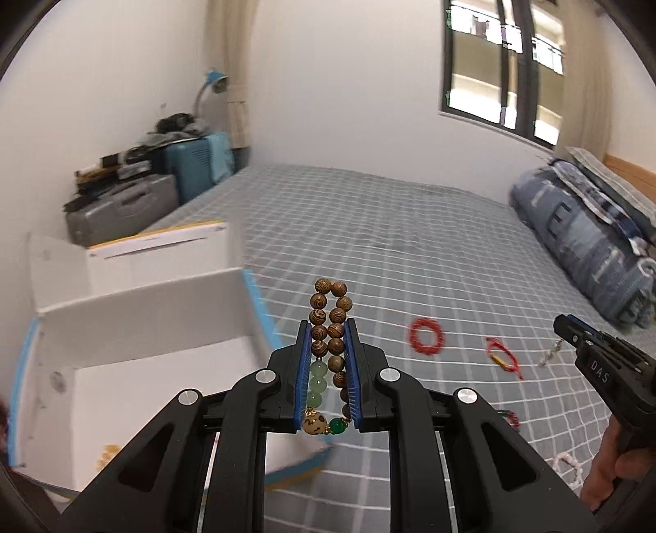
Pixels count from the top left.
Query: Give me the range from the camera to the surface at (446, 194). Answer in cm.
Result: 104.6 centimetres.
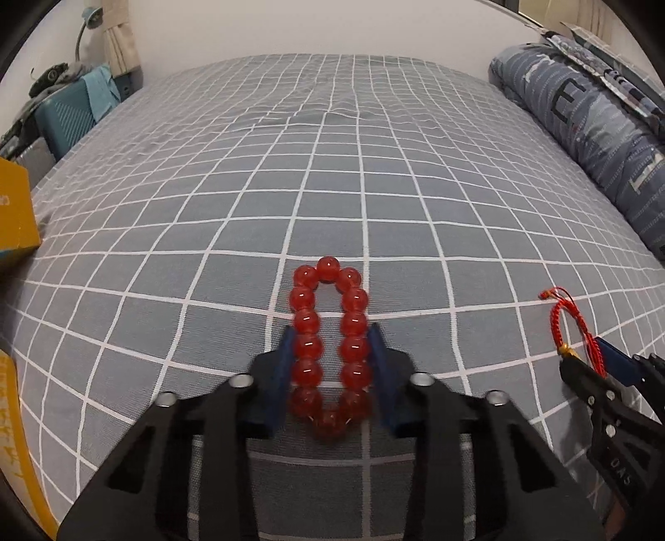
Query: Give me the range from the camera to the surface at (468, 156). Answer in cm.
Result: 28.4 centimetres.
